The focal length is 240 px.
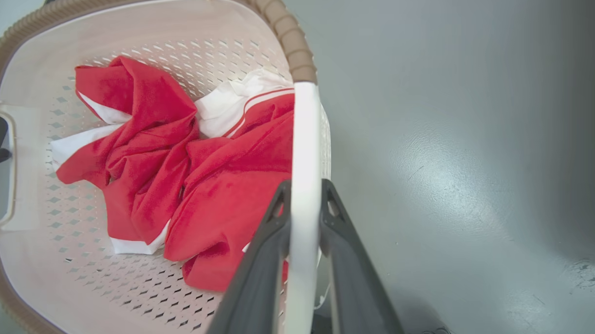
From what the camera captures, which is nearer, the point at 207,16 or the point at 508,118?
the point at 207,16

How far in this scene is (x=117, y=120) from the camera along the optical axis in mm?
208

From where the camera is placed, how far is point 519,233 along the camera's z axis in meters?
0.286

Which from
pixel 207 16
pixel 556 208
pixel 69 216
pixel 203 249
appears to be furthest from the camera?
pixel 556 208

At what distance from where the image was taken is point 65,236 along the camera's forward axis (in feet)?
0.704

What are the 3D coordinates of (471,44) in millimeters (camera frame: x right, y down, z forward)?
(227, -159, 306)

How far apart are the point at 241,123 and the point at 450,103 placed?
0.902 feet

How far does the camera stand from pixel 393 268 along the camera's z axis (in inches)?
12.13

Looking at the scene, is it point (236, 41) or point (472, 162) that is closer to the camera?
point (236, 41)

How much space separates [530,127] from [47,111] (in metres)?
0.522

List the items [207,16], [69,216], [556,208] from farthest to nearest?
1. [556,208]
2. [69,216]
3. [207,16]

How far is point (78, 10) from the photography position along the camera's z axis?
15.3cm

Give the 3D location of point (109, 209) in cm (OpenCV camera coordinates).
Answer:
(-17.0, 3.9, 21.1)

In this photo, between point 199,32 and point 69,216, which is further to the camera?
point 69,216

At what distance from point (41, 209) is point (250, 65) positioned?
232 mm

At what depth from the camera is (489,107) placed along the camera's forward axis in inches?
11.81

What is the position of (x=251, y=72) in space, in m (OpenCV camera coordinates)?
(-0.036, -0.074, 0.186)

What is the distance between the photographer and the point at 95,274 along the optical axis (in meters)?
0.198

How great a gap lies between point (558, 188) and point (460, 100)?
0.155 m

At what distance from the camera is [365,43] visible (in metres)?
0.319

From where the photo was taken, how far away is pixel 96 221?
0.771 ft

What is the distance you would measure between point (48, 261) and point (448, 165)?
0.428 metres

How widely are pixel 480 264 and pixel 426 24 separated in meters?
0.319
